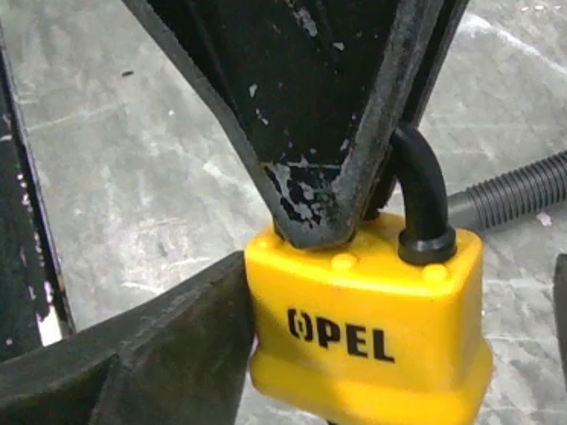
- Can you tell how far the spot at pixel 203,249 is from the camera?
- Around 14.9 inches.
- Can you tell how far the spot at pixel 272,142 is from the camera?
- Around 4.5 inches.
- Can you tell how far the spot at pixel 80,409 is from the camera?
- Around 3.2 inches.
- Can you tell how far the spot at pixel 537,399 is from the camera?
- Around 12.7 inches.
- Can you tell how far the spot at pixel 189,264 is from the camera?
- Around 14.9 inches.
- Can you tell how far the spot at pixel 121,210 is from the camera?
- Around 15.4 inches.
